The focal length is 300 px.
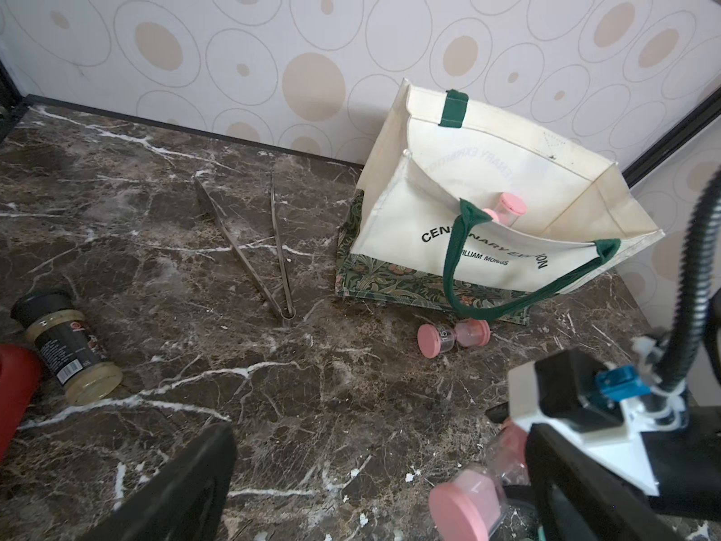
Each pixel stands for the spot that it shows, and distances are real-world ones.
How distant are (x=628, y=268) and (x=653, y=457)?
2.406ft

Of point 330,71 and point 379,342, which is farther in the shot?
point 330,71

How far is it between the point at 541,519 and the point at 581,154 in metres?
0.448

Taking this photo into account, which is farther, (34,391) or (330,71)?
(330,71)

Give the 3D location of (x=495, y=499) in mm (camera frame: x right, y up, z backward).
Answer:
(94, -149, -206)

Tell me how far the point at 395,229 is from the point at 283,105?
34.3 centimetres

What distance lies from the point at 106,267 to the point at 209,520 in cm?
38.6

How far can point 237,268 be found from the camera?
1.362 ft

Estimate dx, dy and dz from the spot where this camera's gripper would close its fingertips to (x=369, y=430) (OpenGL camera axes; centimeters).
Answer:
(0.6, -12.4, -25.8)

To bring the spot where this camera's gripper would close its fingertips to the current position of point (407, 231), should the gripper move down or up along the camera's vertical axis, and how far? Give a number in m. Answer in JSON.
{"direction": "up", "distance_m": 0.093}

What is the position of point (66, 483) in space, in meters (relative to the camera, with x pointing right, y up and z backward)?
(-0.244, -0.166, -0.270)

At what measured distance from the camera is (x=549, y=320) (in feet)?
1.732

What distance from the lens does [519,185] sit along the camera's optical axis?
446mm

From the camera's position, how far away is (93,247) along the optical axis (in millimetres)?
378

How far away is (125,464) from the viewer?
285mm

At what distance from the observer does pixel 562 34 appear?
47.4 centimetres

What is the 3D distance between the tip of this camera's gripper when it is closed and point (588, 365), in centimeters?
13.1

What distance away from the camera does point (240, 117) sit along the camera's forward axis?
54.6 cm

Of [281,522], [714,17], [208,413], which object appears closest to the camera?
[281,522]

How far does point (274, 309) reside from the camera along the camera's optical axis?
0.391m

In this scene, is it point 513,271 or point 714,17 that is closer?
point 513,271

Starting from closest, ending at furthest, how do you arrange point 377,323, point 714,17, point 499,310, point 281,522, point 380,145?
point 281,522, point 380,145, point 499,310, point 377,323, point 714,17

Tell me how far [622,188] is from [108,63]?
730 millimetres

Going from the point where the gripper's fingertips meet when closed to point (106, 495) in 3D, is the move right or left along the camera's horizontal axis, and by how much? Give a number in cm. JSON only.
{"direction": "left", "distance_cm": 22.1}

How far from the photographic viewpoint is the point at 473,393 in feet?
1.354

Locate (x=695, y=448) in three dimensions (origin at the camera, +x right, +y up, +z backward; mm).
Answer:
(191, -95, -160)

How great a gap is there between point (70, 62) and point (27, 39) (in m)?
0.043
